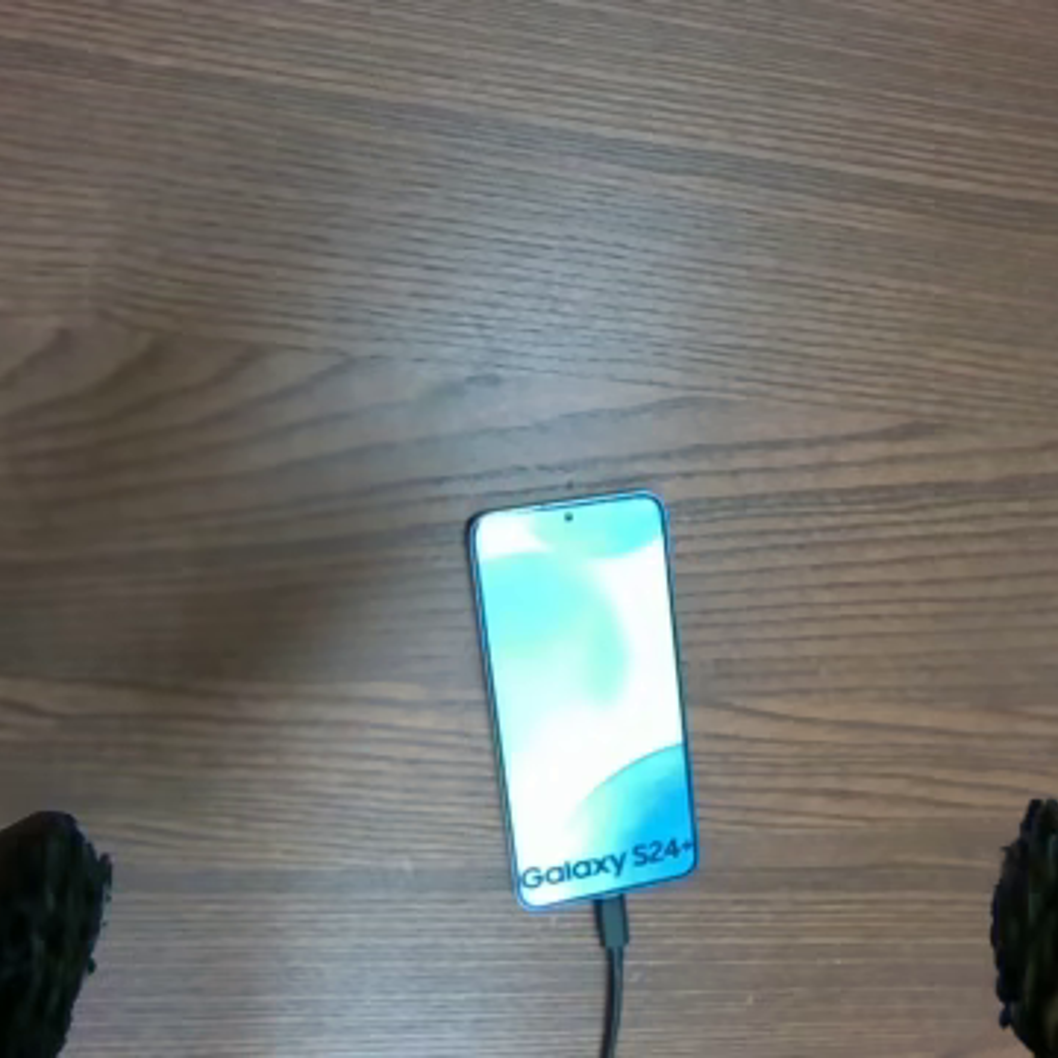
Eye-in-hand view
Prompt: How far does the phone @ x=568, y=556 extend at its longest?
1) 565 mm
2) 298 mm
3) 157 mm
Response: 3

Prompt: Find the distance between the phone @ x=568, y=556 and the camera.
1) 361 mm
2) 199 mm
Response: 1

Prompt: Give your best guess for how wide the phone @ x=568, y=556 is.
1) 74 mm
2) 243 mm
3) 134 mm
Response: 1

